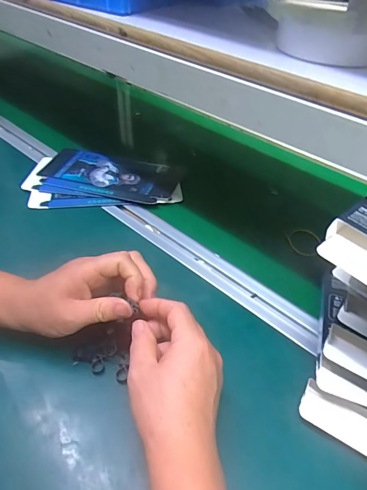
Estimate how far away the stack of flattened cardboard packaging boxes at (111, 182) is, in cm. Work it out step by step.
Edge pixels: (21, 184), (178, 178)
Real span ≈ 24.8 cm
Span in the image = √((178 − 21)² + (184 − 178)²) = 157 px
Focal length ≈ 370 px
Distance = focal length × real span / span in the image = 370 × 24.8 / 157 = 58.4 cm
